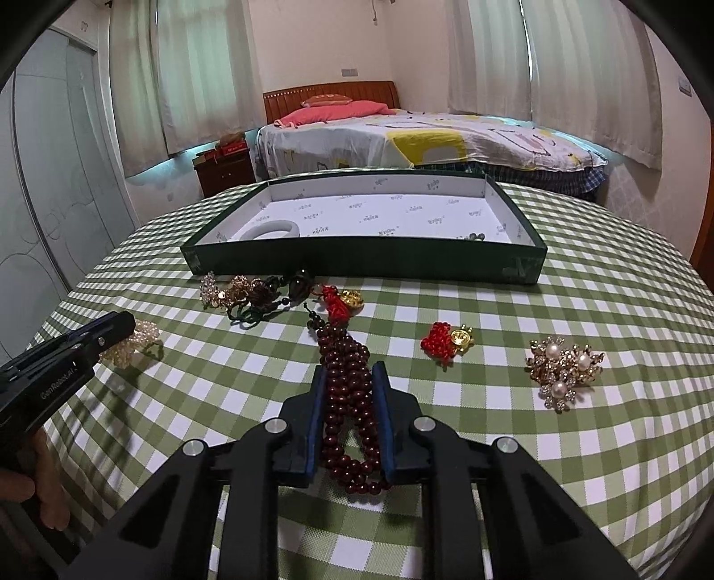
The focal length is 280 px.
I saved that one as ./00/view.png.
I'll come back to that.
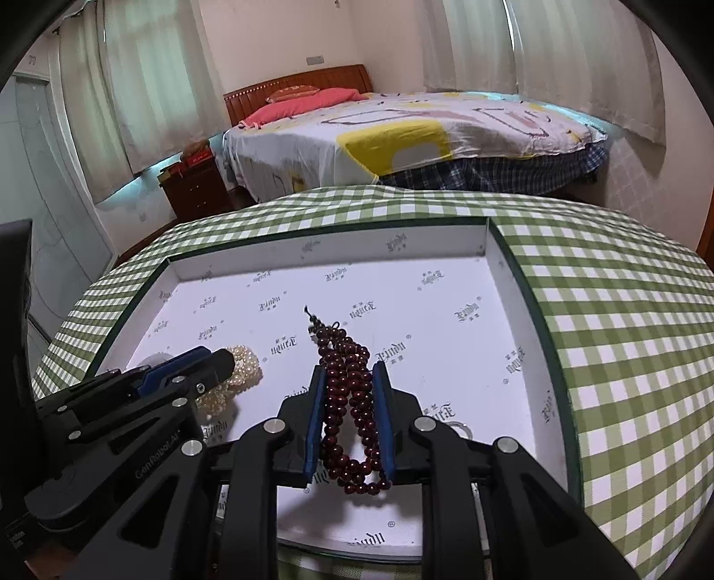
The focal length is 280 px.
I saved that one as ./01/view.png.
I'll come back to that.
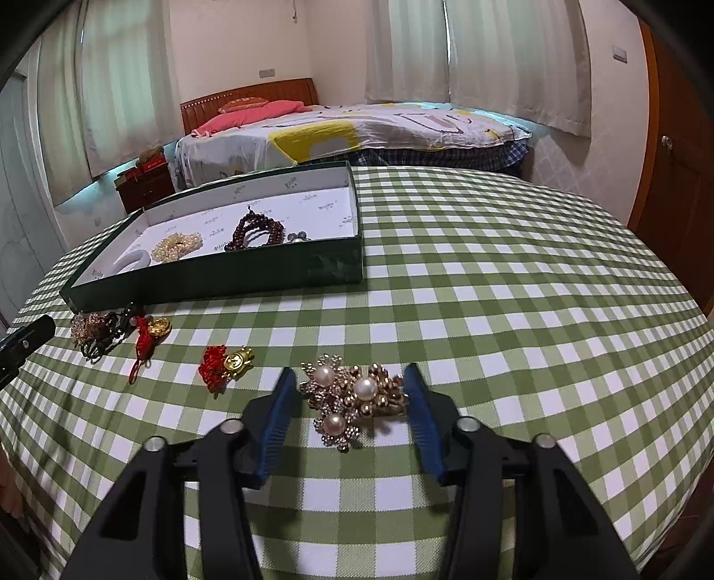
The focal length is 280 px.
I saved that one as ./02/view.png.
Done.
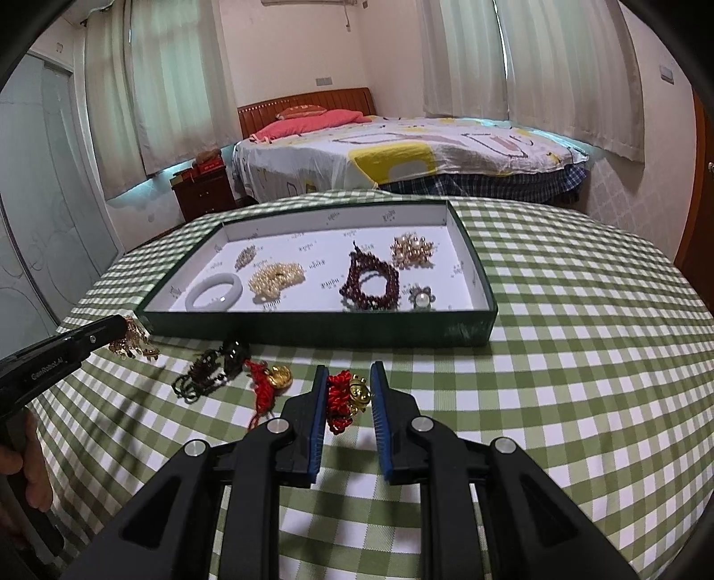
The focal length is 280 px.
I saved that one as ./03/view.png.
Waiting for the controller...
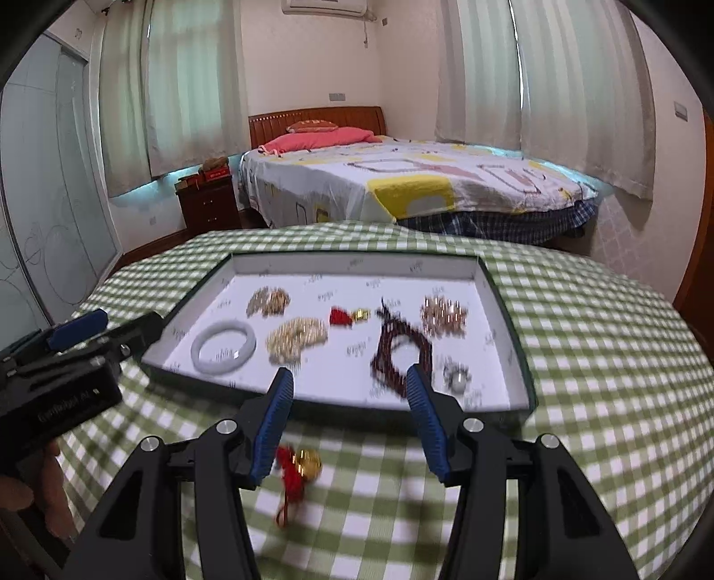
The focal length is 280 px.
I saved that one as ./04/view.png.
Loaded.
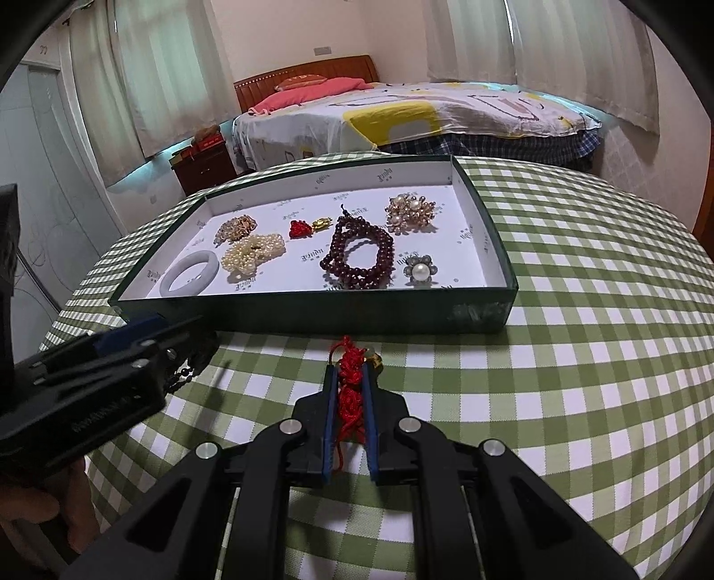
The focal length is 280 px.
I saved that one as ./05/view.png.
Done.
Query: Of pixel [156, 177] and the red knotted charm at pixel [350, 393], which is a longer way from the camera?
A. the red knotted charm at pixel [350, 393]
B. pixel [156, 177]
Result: B
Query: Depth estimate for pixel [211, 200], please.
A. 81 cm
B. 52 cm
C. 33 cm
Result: C
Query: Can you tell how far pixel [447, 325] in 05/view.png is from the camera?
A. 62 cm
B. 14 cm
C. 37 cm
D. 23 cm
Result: B
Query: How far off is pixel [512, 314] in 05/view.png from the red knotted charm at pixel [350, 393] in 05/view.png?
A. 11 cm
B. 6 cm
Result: A
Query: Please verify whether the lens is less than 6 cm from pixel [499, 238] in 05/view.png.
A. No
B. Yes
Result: A
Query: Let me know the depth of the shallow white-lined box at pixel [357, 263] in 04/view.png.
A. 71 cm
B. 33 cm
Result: B
